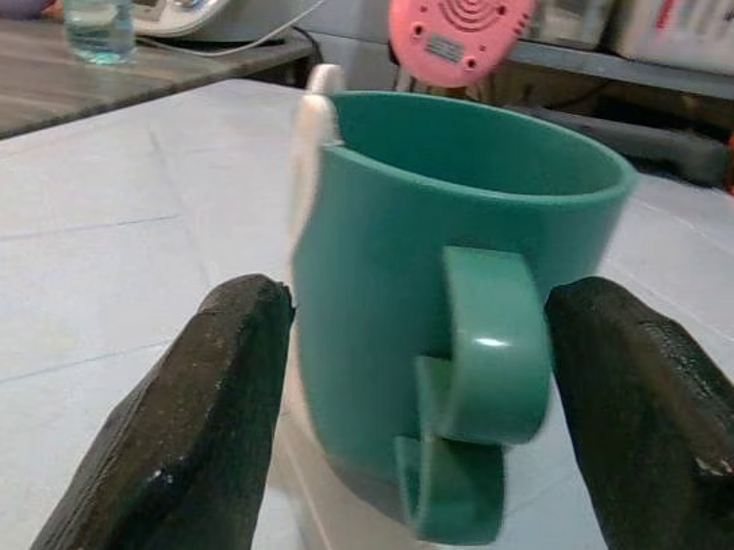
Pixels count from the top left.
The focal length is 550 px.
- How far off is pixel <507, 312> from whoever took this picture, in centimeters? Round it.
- 9 cm
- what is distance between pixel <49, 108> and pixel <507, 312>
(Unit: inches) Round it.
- 18 in
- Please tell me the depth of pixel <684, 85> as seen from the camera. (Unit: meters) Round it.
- 0.52 m
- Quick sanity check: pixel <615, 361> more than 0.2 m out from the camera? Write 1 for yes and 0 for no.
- 0
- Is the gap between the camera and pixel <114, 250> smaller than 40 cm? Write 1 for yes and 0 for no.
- 1
